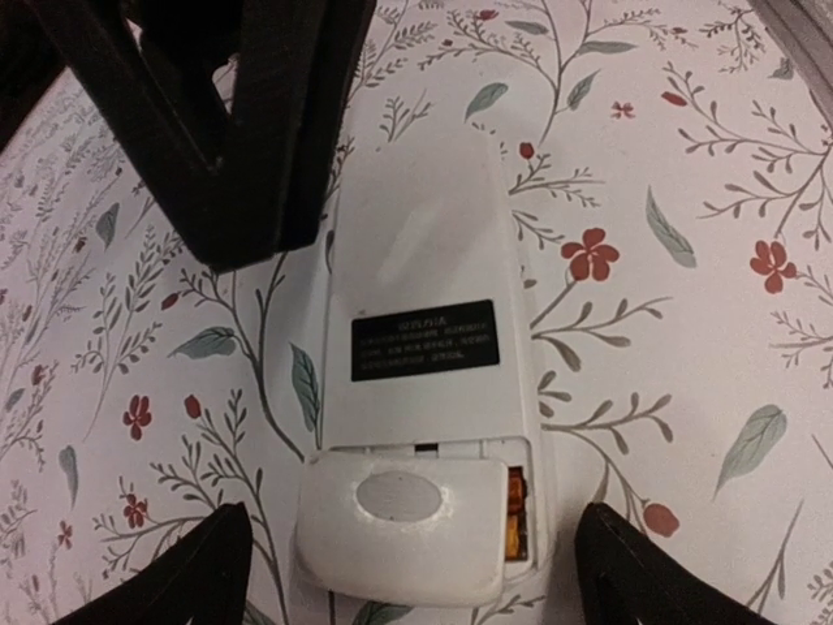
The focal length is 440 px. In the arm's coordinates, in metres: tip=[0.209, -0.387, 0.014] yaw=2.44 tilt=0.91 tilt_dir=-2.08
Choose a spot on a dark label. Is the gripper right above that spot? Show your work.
Dark label: at (449, 337)
Spot straight below the gripper: (413, 535)
Offset right in the image ≈ 0.010 m
Offset up in the image ≈ 0.046 m
Image right, in the arm's axes = (cos(yaw), sin(yaw)) = (cos(2.44), sin(2.44)) = (-0.764, 0.645)
Image up, in the arm's axes = (-sin(yaw), cos(yaw)) = (-0.645, -0.764)
Move = offset right × image right + offset up × image up = 0.010 × (-0.764, 0.645) + 0.046 × (-0.645, -0.764) = (-0.037, -0.029) m
Goal = tip + move = (0.209, -0.387) + (-0.037, -0.029) = (0.172, -0.416) m
Distance to move = √((-0.037)² + (-0.029)²) = 0.047 m
Lined up (within 0.02 m)? 0.047 ≥ 0.02, so no
